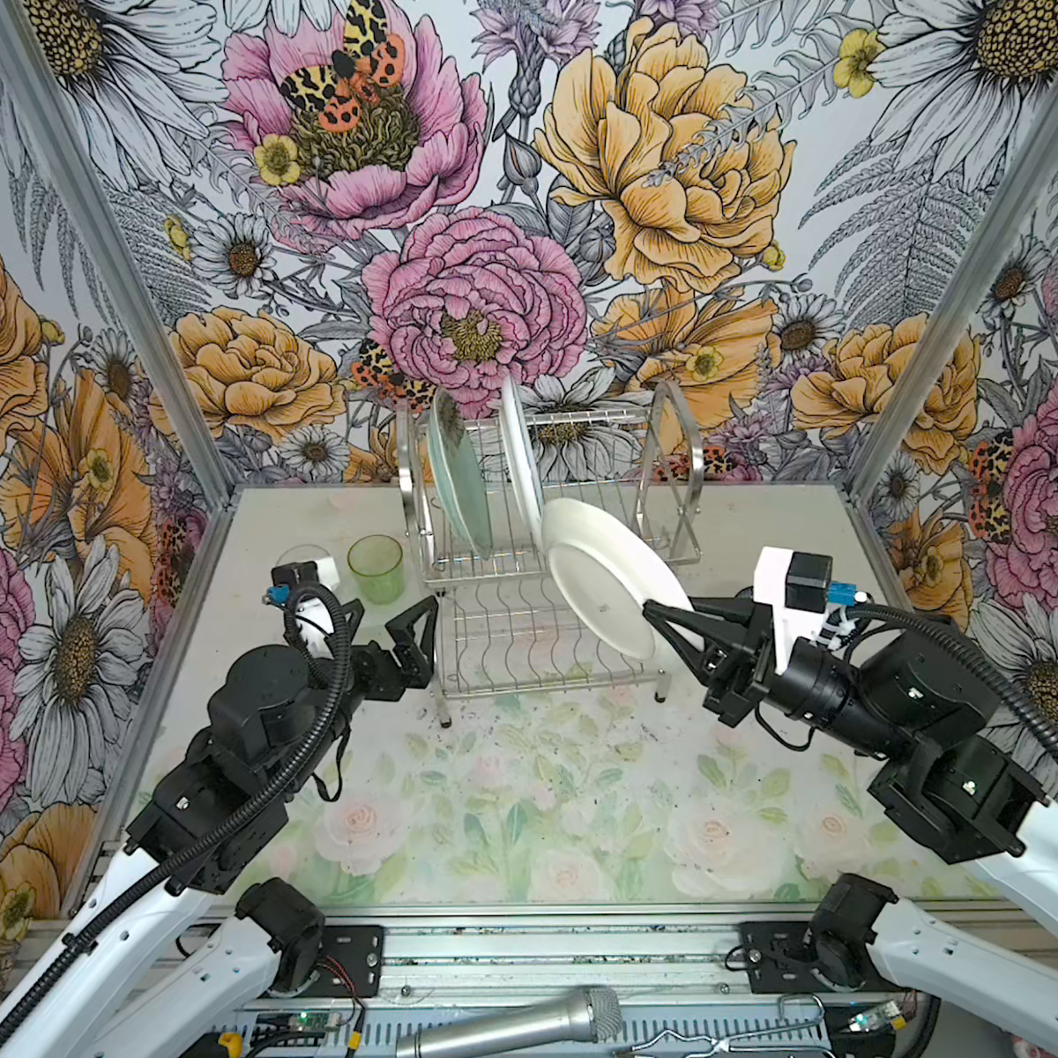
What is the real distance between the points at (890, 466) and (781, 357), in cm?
31.3
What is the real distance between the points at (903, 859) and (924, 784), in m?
0.48
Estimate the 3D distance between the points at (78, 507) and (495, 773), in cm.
64.9
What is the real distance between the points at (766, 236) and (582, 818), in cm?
82.7
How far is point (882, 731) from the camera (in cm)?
48.4
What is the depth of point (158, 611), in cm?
106.7
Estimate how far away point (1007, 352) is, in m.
0.91
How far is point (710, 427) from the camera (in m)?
1.19
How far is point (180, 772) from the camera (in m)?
0.49
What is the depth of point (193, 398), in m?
1.12
